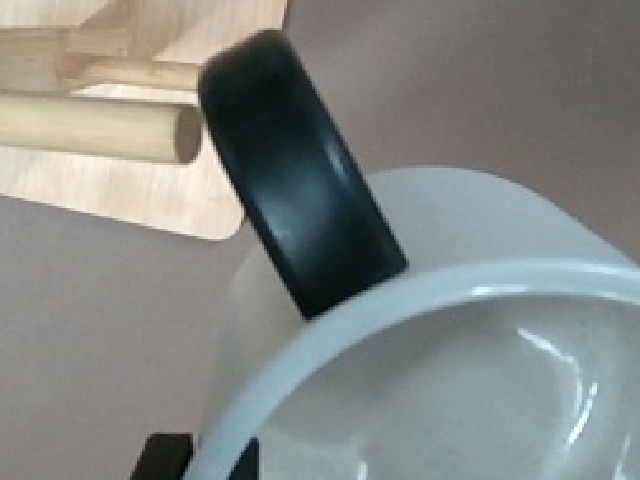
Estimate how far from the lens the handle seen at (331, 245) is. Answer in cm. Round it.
Around 12 centimeters.

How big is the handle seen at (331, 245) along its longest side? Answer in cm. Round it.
Around 4 centimeters.

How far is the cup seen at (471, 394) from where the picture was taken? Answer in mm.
Around 205 millimeters.

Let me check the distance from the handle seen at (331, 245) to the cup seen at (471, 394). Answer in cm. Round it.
Around 10 centimeters.

